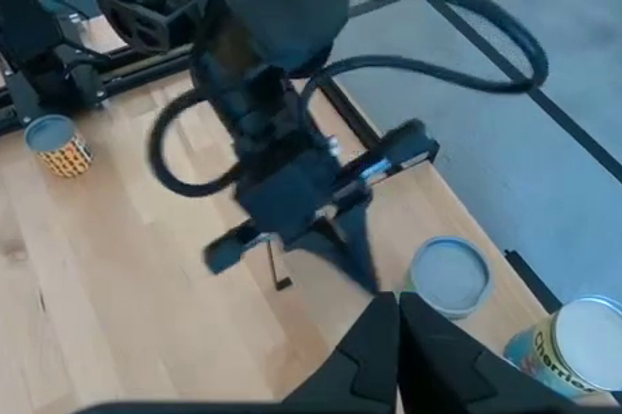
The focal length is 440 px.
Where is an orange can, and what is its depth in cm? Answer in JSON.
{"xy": [53, 136], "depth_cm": 58.6}
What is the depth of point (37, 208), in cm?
59.5
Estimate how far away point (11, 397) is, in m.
0.485
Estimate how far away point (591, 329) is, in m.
0.309
